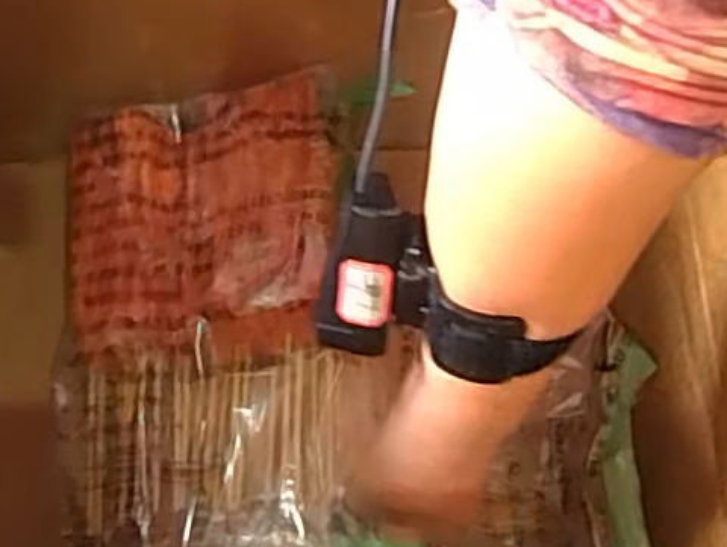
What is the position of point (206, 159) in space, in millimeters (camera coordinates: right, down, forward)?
(-106, -74, 625)

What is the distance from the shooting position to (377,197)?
0.366m

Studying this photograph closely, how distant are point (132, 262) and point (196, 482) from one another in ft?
0.472

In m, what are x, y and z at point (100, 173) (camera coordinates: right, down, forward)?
(-0.180, -0.067, 0.627)

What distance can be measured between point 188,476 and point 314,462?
78mm

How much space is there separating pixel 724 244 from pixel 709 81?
0.746 ft

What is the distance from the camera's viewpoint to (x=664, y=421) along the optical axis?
1.871ft

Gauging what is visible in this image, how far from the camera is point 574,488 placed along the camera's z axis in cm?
55.9

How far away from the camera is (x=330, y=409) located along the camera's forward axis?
0.562 meters

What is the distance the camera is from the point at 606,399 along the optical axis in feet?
1.881

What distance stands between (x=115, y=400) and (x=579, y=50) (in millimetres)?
401

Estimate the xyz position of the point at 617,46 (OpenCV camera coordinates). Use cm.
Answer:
(6.3, -5.7, 25.8)

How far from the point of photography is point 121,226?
0.591m

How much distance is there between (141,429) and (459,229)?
294 mm

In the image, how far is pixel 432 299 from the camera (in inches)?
14.63

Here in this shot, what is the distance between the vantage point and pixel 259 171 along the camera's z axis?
1.967 feet

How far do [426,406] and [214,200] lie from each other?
26.4 cm

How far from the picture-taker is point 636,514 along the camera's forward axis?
0.519 m
